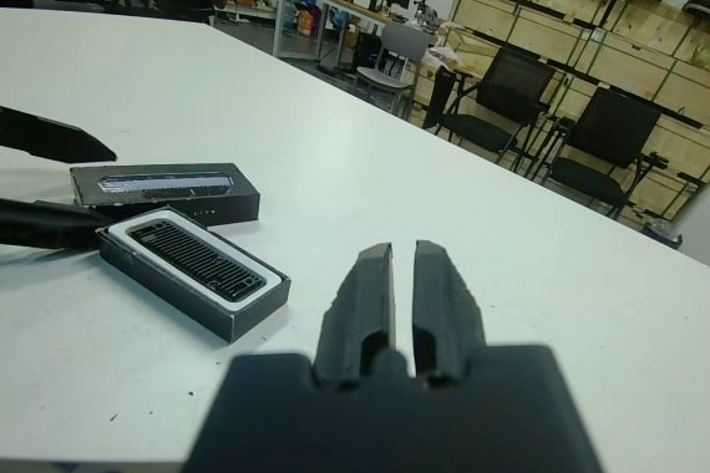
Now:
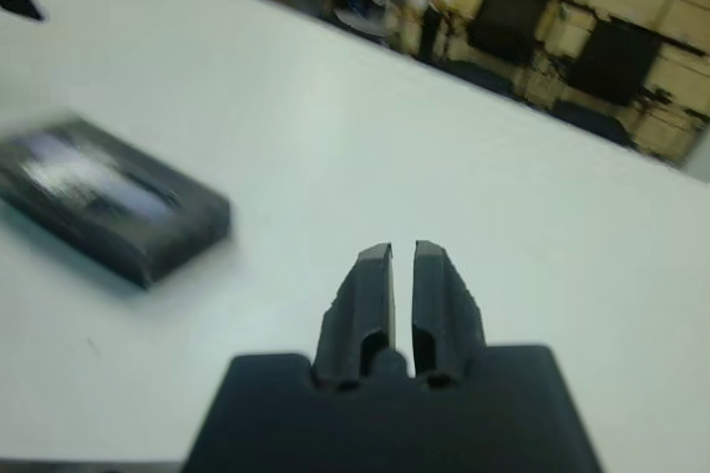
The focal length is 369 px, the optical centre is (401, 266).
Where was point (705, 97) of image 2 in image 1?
[699, 164]
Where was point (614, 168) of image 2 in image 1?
[610, 237]
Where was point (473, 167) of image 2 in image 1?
[483, 231]
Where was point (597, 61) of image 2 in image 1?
[597, 126]
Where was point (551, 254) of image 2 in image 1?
[551, 319]
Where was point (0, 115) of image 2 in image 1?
hidden
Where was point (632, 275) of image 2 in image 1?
[623, 343]
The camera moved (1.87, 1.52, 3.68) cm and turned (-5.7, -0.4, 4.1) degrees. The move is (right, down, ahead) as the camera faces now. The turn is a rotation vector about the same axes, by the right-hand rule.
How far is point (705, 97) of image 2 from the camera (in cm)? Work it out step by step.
Same point in image 1: (699, 164)
Lens distortion: small
Without the rotation = (699, 164) rotated by (5.7, 0.4, -4.1) degrees = (705, 100)
Parallax in y = 100 − 97 = 3 px, too small to triangulate
Depth by eye ≈ 208.0 cm
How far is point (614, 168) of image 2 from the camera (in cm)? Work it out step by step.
Same point in image 1: (610, 237)
Lens distortion: small
Without the rotation = (610, 237) rotated by (5.7, 0.4, -4.1) degrees = (613, 184)
Parallax in y = 184 − 168 = 16 px
Pixels from centre = 184 − 266 = -82 px
Depth = (focal length × move down − pixels from centre × move ahead) ÷ parallax = (369 × 1.52 − (-82) × 3.68) ÷ 16 = (560.88 − (-301.76)) ÷ 16 = 862.64 ÷ 16 = 53.9 cm
